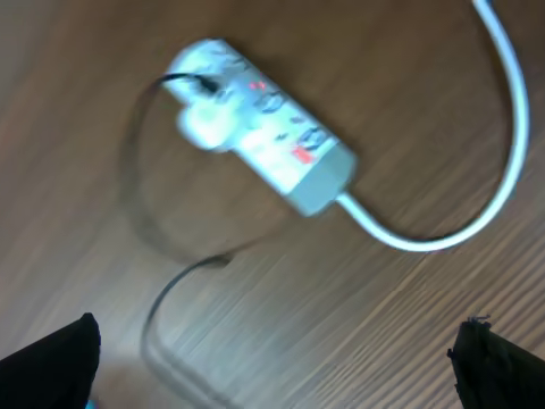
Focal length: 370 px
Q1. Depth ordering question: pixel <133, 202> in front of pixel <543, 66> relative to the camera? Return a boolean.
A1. false

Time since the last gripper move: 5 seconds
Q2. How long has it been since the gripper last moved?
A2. 5 seconds

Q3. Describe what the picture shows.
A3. A blurry view of a pale power strip with a plug in it and cords trailing across a brown wood-grain surface, with dark gripper tips at the lower corners.

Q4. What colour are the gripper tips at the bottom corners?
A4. Black

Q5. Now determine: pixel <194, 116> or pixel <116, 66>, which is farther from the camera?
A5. Pixel <116, 66> is the farther one.

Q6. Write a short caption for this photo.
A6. Power strip on a wooden surface

